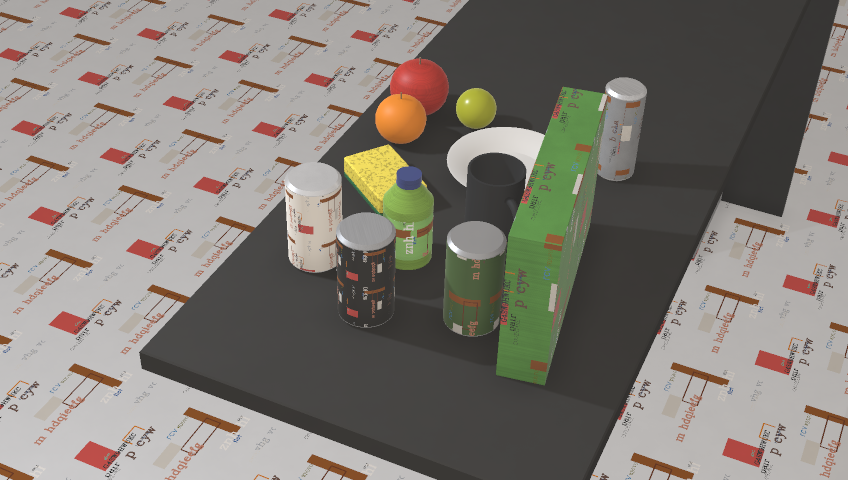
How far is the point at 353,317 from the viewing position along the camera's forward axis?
1.396 metres

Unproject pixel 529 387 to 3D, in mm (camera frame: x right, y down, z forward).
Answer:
(115, 161, 1341)

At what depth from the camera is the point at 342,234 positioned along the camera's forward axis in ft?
4.411

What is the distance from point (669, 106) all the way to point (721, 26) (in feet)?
0.898

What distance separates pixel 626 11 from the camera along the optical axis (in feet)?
6.625

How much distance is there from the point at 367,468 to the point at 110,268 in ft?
2.792

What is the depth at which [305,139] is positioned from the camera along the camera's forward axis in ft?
10.773

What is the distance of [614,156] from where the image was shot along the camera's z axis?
1617mm

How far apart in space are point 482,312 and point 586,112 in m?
0.260

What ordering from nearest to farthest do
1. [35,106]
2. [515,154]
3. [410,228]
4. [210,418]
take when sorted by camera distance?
[410,228] < [515,154] < [210,418] < [35,106]

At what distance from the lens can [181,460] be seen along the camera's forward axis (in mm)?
2404

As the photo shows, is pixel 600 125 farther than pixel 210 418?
No

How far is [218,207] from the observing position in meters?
3.041

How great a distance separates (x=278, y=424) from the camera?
2.484m

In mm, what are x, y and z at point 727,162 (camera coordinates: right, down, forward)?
(417, -106, 1688)

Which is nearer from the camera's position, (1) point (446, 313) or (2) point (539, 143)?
(1) point (446, 313)

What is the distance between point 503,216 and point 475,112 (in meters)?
0.276
